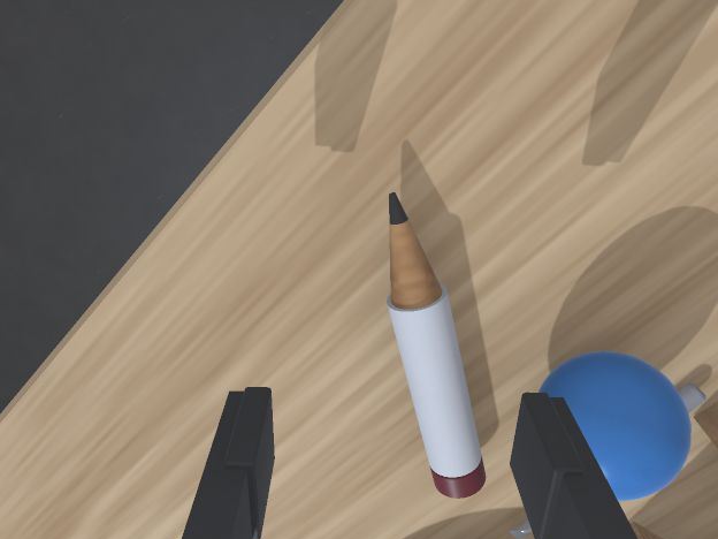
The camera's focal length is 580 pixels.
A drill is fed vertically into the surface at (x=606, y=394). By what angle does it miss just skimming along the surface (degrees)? roughly 26°
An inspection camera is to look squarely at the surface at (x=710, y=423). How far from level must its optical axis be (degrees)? roughly 0°
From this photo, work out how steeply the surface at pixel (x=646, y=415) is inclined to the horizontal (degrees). roughly 49°
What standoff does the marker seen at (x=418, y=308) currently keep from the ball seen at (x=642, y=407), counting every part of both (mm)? roughly 18 mm
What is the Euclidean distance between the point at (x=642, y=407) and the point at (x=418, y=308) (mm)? roughly 64 mm
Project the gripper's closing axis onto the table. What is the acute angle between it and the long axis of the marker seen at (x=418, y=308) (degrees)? roughly 74°
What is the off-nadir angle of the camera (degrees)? roughly 25°
